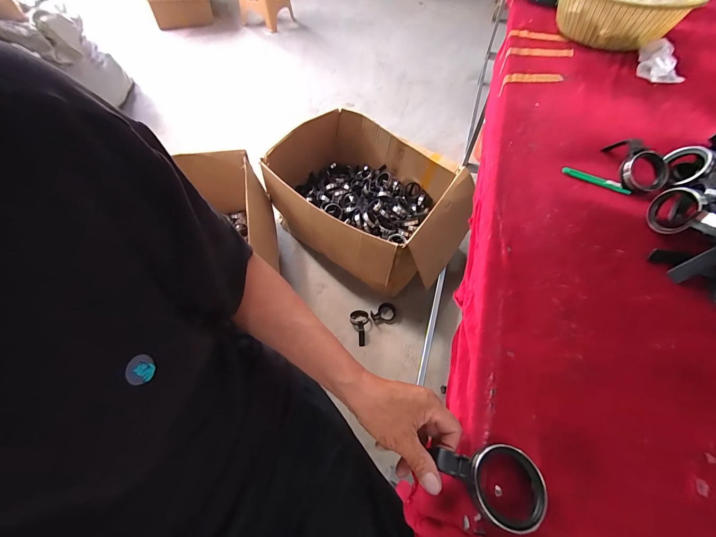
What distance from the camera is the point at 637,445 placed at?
0.350 meters

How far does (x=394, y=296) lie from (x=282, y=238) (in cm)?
55.2

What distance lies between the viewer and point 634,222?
508mm

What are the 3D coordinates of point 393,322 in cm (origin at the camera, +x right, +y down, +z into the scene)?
(13.7, 20.8, 115.1)

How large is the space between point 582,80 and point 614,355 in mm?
726

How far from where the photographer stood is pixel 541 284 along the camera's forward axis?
45.2 centimetres

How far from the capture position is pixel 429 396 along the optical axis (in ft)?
1.158

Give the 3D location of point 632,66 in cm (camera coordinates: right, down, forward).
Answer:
(71.2, -52.5, 78.2)

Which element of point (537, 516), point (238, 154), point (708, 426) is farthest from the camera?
point (238, 154)

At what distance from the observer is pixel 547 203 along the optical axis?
0.534 metres

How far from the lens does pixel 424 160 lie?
3.963 feet

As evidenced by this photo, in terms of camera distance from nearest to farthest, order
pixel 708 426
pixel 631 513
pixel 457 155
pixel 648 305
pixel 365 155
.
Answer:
pixel 631 513, pixel 708 426, pixel 648 305, pixel 365 155, pixel 457 155

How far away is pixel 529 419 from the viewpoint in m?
0.358

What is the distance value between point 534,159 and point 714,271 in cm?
32.1

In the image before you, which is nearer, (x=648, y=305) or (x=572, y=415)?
(x=572, y=415)

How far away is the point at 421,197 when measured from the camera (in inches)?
50.27

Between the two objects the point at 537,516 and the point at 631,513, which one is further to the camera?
the point at 631,513

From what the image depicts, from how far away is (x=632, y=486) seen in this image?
1.085ft

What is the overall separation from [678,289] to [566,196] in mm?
211

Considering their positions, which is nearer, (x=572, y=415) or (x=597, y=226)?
(x=572, y=415)

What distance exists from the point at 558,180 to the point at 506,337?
13.75 inches

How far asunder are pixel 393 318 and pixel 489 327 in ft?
2.444

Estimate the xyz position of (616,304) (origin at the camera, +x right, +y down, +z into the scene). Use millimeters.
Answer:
(372, 51, 433)
